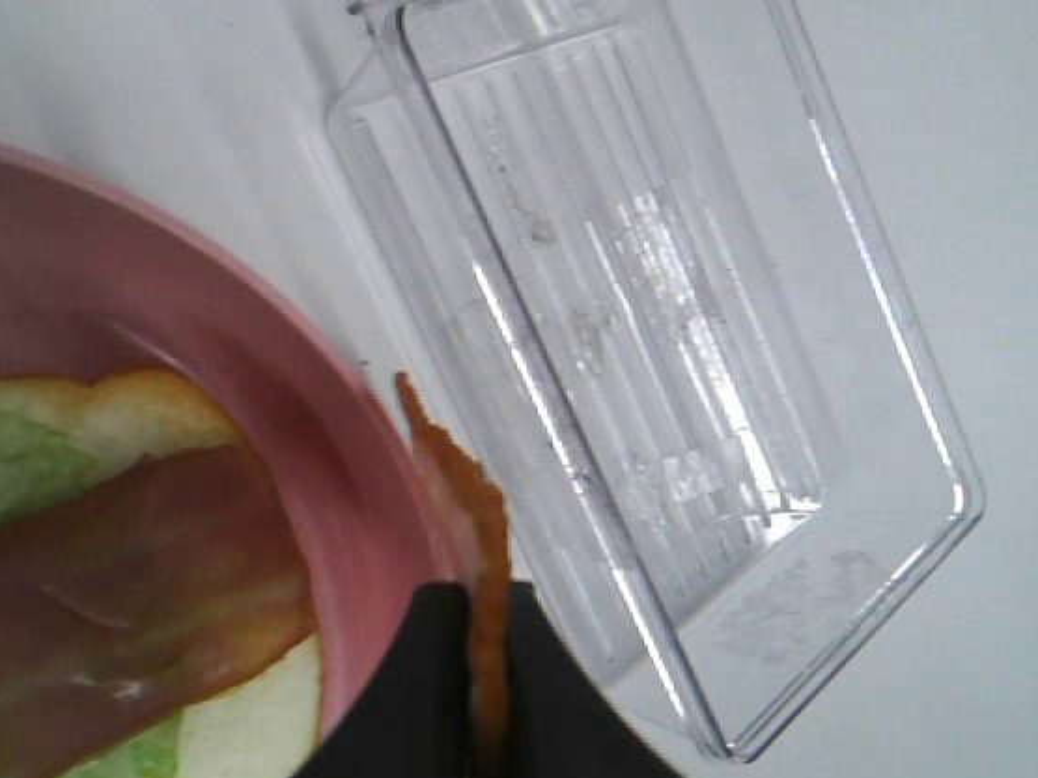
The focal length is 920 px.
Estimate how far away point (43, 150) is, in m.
0.20
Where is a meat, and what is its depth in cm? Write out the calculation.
Location: (38, 639)
Edges: (13, 523), (105, 748)
Apparent span = √((105 - 13)² + (748 - 523)²) = 243 px
Real span ≈ 4.1 cm
Depth = focal length · real span / apparent span = 920 · 4.1 / 243 = 15.5 cm
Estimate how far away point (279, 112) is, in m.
0.23
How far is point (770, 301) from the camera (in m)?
0.32
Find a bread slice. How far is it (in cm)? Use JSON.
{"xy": [245, 737], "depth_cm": 17.1}
